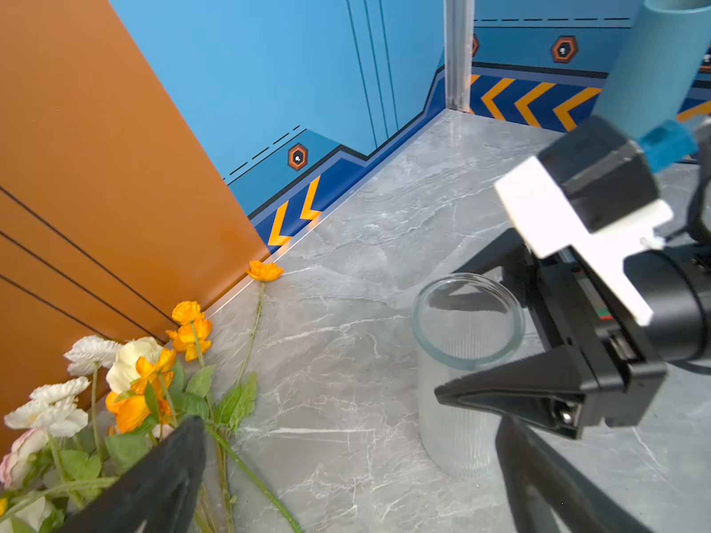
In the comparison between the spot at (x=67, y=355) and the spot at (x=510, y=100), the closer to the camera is the spot at (x=67, y=355).
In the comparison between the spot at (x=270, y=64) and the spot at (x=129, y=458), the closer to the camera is the spot at (x=129, y=458).
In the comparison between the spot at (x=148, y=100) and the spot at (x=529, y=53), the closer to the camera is the spot at (x=148, y=100).
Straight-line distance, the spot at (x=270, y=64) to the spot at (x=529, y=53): 519 millimetres.
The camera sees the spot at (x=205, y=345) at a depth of 466 millimetres.
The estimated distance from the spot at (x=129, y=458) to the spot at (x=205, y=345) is 156 millimetres.
